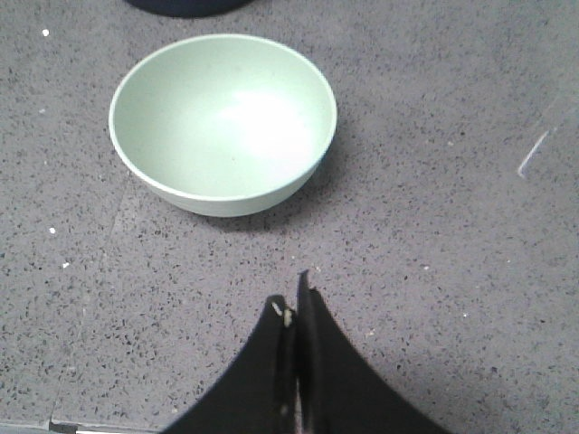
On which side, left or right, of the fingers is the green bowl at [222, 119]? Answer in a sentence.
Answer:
In this image, the green bowl at [222, 119] sits on the gripper's left.
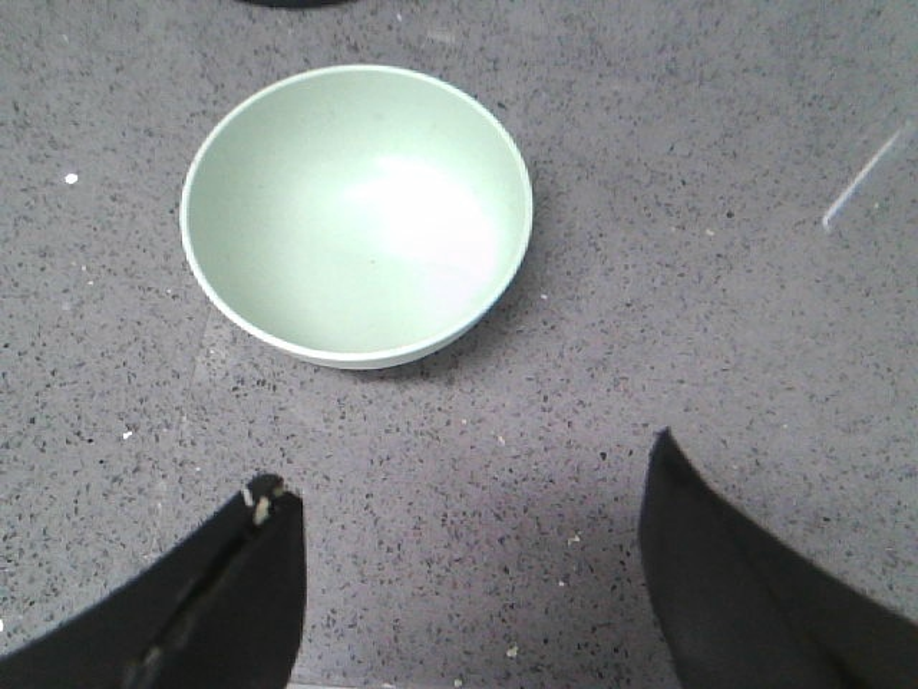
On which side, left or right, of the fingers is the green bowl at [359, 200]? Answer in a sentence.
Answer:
In this image, the green bowl at [359, 200] sits on the gripper's left.
